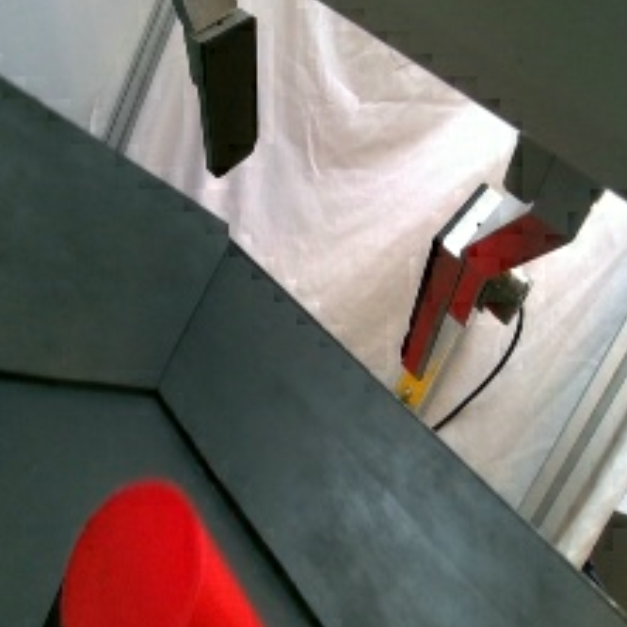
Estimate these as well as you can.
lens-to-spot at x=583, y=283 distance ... 0.538 m
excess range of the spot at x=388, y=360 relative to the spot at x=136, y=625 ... 0.490 m
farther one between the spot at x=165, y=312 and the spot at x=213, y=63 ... the spot at x=165, y=312
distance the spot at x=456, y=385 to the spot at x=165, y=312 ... 0.378 m
